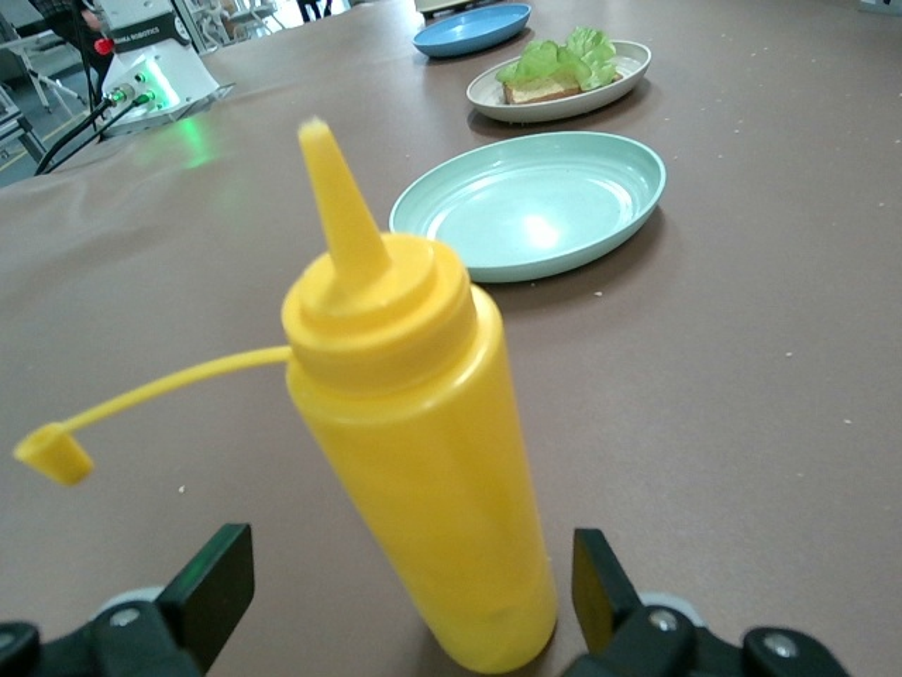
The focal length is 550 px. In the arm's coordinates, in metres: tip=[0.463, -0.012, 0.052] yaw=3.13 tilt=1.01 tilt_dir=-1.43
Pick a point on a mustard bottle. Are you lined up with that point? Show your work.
Mustard bottle: at (417, 466)
Going straight down, the gripper lands at: (418, 539)
Error right in the image ≈ 0.018 m
Error up in the image ≈ -0.022 m, after correcting for the viewing angle (in raw pixels, the point is above the landing spot)
Image right, in the arm's axes = (cos(yaw), sin(yaw)) = (cos(3.13), sin(3.13)) = (-1.000, 0.012)
Image up, in the arm's axes = (-sin(yaw), cos(yaw)) = (-0.012, -1.000)
Move = error right × image right + error up × image up = 0.018 × (-1.000, 0.012) + (-0.022) × (-0.012, -1.000) = (-0.018, 0.022) m
New position = tip + move = (0.463, -0.012) + (-0.018, 0.022) = (0.445, 0.010) m
Length of the move = √((-0.018)² + 0.022²) = 0.028 m
Lined up (within 0.02 m)? 0.028 ≥ 0.02, so no
